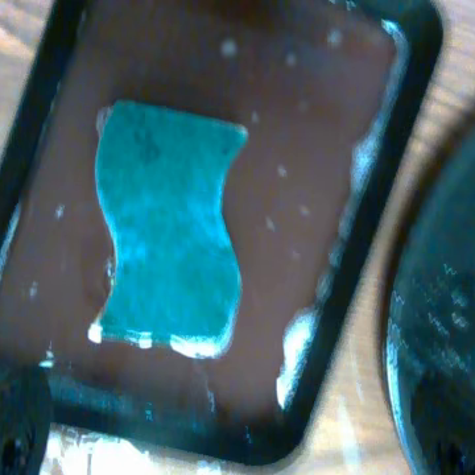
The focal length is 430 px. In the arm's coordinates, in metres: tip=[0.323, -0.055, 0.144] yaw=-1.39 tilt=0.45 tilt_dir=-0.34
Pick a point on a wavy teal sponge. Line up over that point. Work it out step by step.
Wavy teal sponge: at (169, 149)
Spot straight below the gripper: (172, 286)
Error right in the picture ≈ -0.002 m
Error up in the picture ≈ 0.069 m
Picture right, in the arm's axes = (cos(yaw), sin(yaw)) = (cos(-1.39), sin(-1.39)) = (0.180, -0.984)
Picture up, in the arm's axes = (-sin(yaw), cos(yaw)) = (0.984, 0.180)
Move = error right × picture right + error up × picture up = -0.002 × (0.180, -0.984) + 0.069 × (0.984, 0.180) = (0.068, 0.014) m
New position = tip + move = (0.323, -0.055) + (0.068, 0.014) = (0.391, -0.041) m
Distance to move = √(0.068² + 0.014²) = 0.069 m
Lined up to begin with (within 0.02 m)? 0.069 ≥ 0.02, so no
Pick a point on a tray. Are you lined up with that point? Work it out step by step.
Tray: at (253, 443)
Spot straight below the gripper: (172, 286)
Error right in the picture ≈ 0.049 m
Error up in the picture ≈ -0.098 m
Picture right, in the arm's axes = (cos(yaw), sin(yaw)) = (cos(-1.39), sin(-1.39)) = (0.180, -0.984)
Picture up, in the arm's axes = (-sin(yaw), cos(yaw)) = (0.984, 0.180)
Move = error right × picture right + error up × picture up = 0.049 × (0.180, -0.984) + (-0.098) × (0.984, 0.180) = (-0.088, -0.066) m
New position = tip + move = (0.323, -0.055) + (-0.088, -0.066) = (0.235, -0.121) m
Distance to move = √((-0.088)² + (-0.066)²) = 0.110 m
Lined up (within 0.02 m)? 0.110 ≥ 0.02, so no
